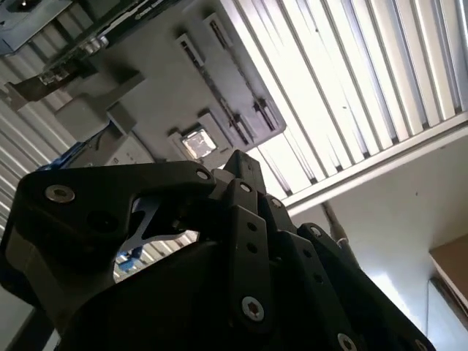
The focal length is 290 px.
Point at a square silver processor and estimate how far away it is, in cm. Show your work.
Pixel: (199, 142)
Edge pixels: (191, 132), (206, 155)
Apparent size = sqrt((206 - 191)^2 + (155 - 132)^2) = 27 px
Physical size: about 3.4 cm
Distance from the camera = focal length * physical size / apparent size = 290 * 3.4 / 27 = 36.5 cm
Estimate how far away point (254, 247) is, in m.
0.083
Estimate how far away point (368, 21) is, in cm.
31.0
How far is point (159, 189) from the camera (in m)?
0.092
